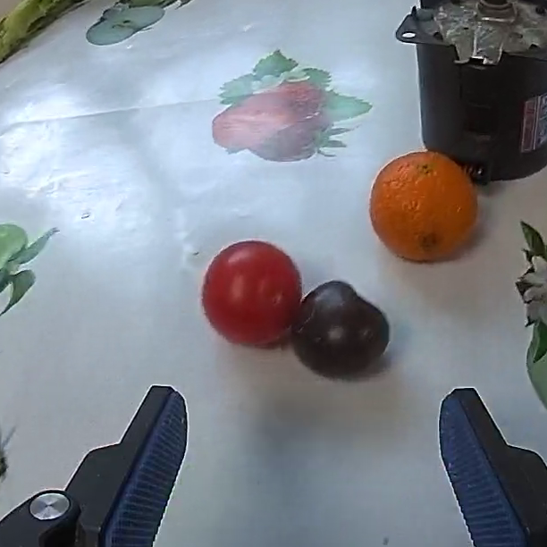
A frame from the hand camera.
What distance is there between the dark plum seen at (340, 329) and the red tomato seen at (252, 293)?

1.1 inches

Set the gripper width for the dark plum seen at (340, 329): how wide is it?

1.1 inches

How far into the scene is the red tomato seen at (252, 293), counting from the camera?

6.1 inches

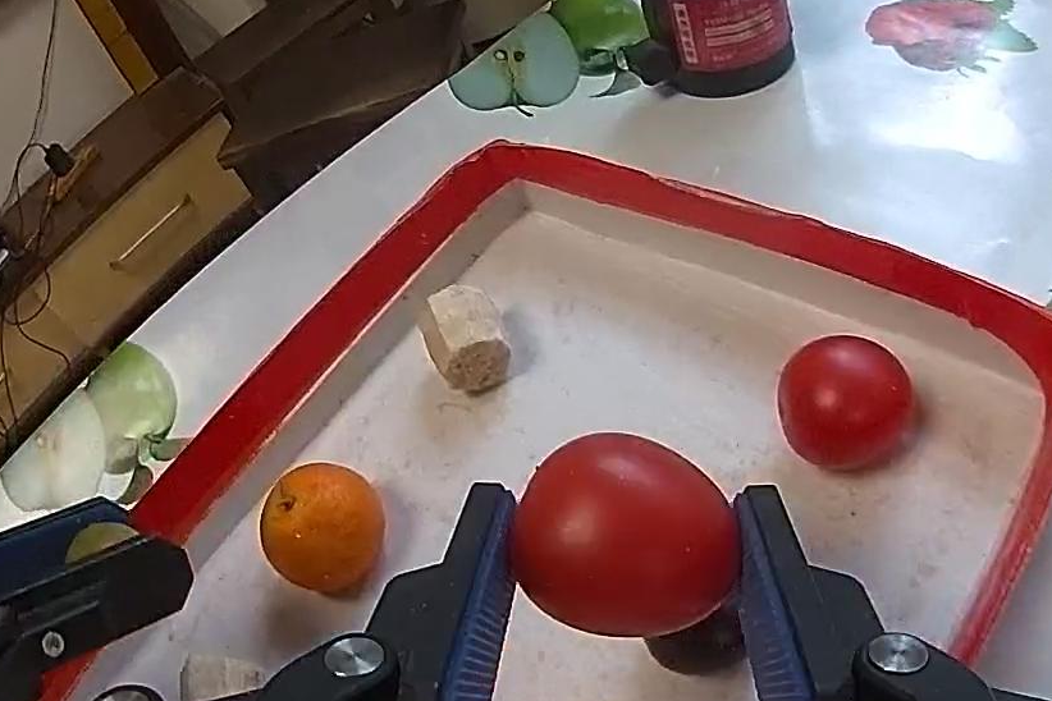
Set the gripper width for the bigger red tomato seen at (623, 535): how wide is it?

1.3 inches

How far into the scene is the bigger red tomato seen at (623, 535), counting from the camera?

4.1 inches

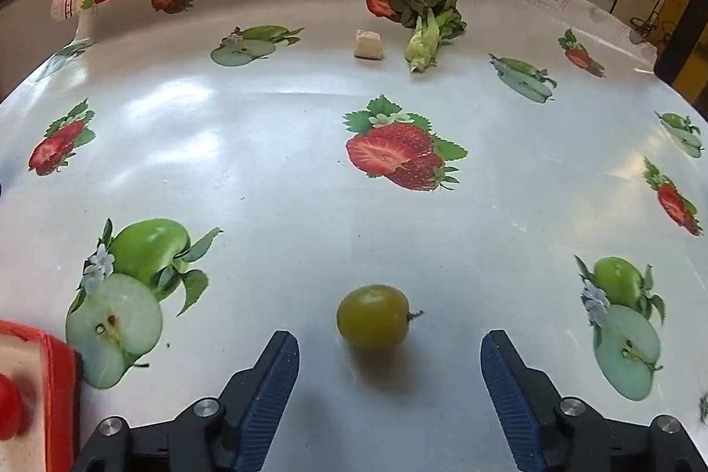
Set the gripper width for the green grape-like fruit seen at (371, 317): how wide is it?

1.1 inches

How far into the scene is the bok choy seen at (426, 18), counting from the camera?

11.4 inches

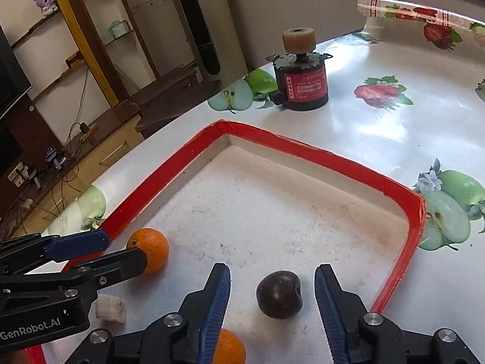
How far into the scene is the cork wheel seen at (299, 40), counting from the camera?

8.6 inches

